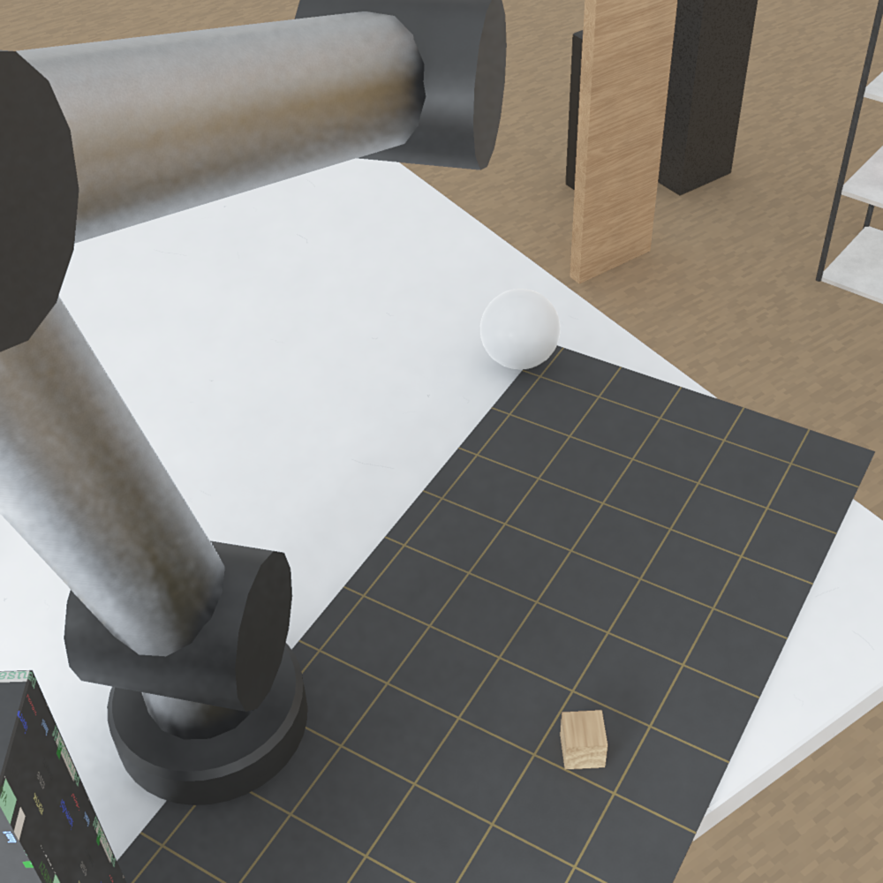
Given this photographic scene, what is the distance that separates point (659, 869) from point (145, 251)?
0.761 meters

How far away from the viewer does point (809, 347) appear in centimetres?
244.9

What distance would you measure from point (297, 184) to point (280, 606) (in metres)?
0.650

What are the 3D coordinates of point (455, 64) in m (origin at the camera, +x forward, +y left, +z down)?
(0.607, -0.007, -0.191)

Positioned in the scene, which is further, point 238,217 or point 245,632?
point 238,217

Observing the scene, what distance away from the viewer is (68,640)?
0.657 m

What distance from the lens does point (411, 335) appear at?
1.052m

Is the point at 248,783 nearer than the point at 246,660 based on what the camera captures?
No

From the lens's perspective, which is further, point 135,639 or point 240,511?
point 240,511

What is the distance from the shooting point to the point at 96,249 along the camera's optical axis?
1164 mm

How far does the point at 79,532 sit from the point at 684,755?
1.339 feet

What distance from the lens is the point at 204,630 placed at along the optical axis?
640mm

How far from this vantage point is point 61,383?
449mm

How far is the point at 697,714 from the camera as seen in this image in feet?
2.490

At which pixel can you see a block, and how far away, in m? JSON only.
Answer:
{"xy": [584, 739], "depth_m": 0.720}

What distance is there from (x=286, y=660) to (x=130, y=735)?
0.104 metres

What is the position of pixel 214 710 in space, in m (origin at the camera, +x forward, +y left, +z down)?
(0.701, 0.133, 0.157)

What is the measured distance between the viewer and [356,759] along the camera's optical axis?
2.435 ft
